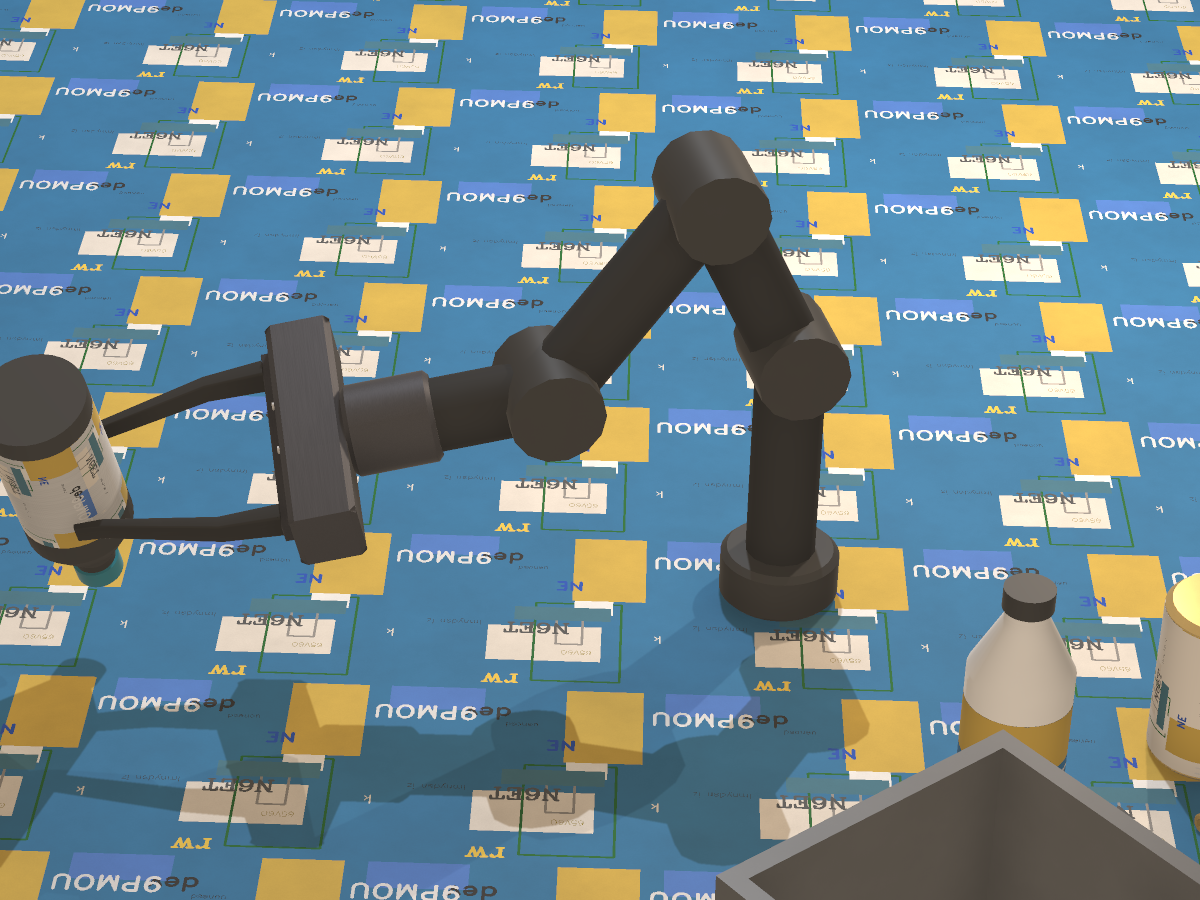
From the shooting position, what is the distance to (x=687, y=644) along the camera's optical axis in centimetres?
203.9

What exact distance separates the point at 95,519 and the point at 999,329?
2.563ft

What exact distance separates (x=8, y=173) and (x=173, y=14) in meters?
0.329

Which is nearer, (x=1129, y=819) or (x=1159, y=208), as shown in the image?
(x=1129, y=819)

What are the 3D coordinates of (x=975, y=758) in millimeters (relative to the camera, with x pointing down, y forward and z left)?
(162, 1666, -197)

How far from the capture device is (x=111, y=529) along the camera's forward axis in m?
1.907

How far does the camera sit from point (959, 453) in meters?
2.242

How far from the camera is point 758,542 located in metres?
2.053

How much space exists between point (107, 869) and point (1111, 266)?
101.4cm

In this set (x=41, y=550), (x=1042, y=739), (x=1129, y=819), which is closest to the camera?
(x=1129, y=819)

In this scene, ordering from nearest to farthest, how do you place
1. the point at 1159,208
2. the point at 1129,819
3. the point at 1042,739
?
the point at 1129,819, the point at 1042,739, the point at 1159,208

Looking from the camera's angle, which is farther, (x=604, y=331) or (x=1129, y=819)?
(x=604, y=331)

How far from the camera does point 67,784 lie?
1.905 meters

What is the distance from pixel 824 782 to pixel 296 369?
0.408 meters

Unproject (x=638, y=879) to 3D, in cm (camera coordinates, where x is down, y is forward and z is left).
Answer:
(24.9, 184.1, -2.2)

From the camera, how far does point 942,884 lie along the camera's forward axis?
5.562 feet

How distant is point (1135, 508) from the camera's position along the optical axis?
7.171ft

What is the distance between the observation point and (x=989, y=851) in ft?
5.612

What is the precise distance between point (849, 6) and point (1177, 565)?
35.92 inches

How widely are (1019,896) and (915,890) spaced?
63 mm

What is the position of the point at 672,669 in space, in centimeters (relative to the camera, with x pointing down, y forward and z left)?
(13.9, 201.6, -4.6)

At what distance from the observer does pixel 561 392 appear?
1901 mm
